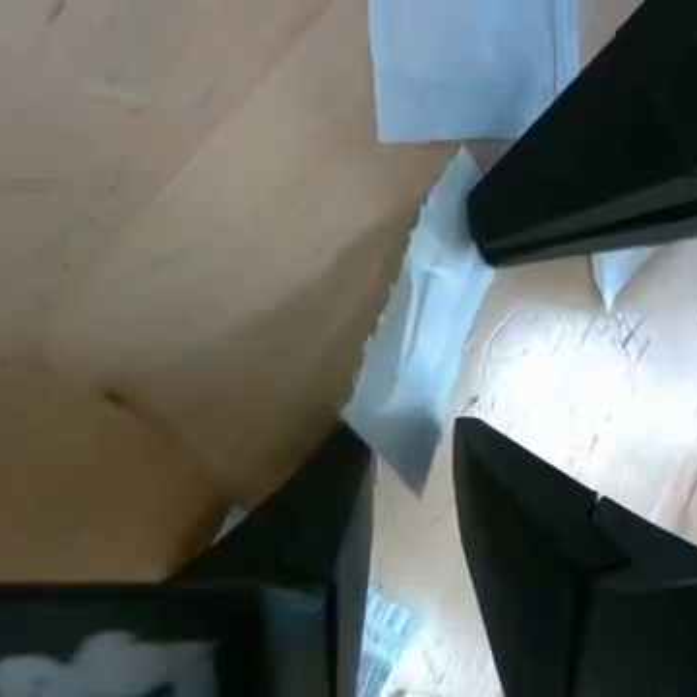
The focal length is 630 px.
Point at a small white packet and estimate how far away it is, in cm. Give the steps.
Position in the image: (413, 351)
Edges: (380, 455), (479, 172)
Apparent size = sqrt((479 - 380)**2 + (455 - 172)**2) = 300 px
Real size ~ 5.5 cm
Depth = focal length * real size / apparent size = 630 * 5.5 / 300 = 11.6 cm
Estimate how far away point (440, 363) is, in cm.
11.7
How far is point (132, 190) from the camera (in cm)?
7.7
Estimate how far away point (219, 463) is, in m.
0.089
